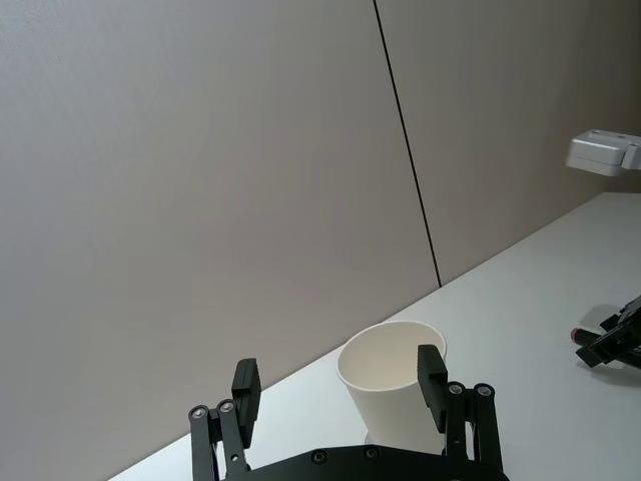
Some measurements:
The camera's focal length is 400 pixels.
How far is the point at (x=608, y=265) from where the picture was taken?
around 53.8 cm
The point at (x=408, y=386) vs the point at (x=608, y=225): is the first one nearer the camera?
yes
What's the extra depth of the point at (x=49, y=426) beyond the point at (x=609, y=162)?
around 9.0 cm
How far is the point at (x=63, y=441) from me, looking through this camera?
around 40.5 cm
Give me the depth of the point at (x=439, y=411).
around 15.2 cm
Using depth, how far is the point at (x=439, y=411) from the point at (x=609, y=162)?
around 26.8 cm
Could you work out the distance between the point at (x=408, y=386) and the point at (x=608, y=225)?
around 56.0 cm
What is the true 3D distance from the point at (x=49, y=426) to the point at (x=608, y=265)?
around 70.2 cm
